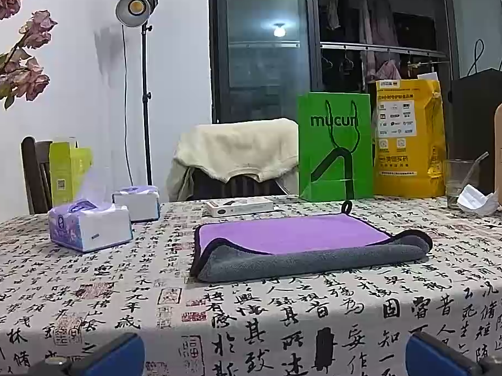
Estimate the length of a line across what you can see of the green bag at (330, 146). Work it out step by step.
True size ≈ 18.5 cm
Opposite edges: (298, 147), (371, 146)
Apparent size = √((371 − 298)² + (147 − 146)²) = 73 px
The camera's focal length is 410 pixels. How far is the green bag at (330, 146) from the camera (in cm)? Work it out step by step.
Distance from the camera = focal length × true size ÷ apparent size = 410 × 18.5 ÷ 73 = 103.9 cm
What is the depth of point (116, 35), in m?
1.900
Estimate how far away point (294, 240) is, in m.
0.608
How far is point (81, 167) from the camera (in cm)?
82.1
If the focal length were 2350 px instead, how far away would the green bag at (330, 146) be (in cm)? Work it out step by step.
Distance from the camera = focal length × true size ÷ apparent size = 2350 × 18.5 ÷ 73 = 595.5 cm
